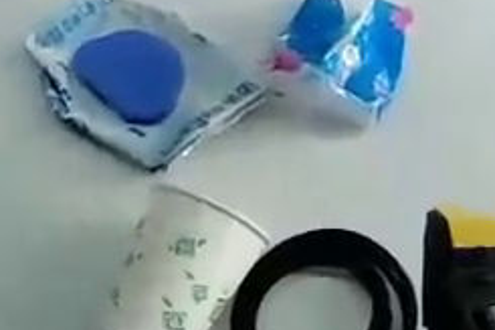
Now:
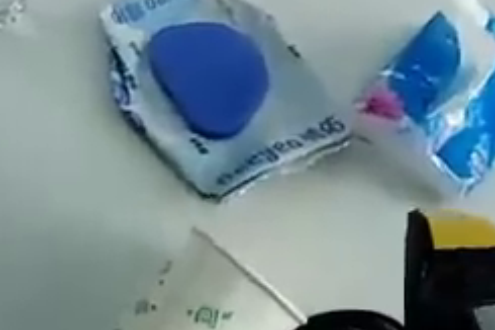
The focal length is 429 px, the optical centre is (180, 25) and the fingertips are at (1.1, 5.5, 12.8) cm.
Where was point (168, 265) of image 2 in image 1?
[141, 221]
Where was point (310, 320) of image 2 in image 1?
[279, 244]
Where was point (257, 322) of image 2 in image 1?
[230, 247]
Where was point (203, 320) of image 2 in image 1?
[183, 252]
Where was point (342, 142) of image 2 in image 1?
[259, 99]
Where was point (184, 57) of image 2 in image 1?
[108, 63]
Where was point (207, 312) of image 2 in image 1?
[184, 244]
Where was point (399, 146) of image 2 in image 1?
[308, 91]
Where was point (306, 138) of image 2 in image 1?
[227, 103]
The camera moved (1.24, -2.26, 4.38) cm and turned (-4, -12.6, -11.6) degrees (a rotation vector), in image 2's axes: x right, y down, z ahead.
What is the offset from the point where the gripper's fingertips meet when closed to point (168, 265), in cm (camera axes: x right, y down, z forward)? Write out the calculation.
Same point in image 1: (141, 221)
Lens distortion: too large to triangulate
Depth: about 17.1 cm
Right of the camera: about -0.5 cm
Down from the camera: about 10.8 cm
From the fingertips = (right, down, depth) - fingertips = (-0.5, 10.8, 17.1) - (1.1, 5.5, 12.8) = (-1.6, 5.3, 4.3) cm
Would closing now pinch that exact spot? no
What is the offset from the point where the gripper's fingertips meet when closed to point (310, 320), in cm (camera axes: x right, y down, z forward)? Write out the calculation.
Same point in image 1: (279, 244)
Lens distortion: too large to triangulate
Depth: about 17.7 cm
Right of the camera: about 6.8 cm
Down from the camera: about 15.4 cm
From the fingertips = (right, down, depth) - fingertips = (6.8, 15.4, 17.7) - (1.1, 5.5, 12.8) = (5.7, 9.9, 4.9) cm
Would closing now pinch that exact spot? no
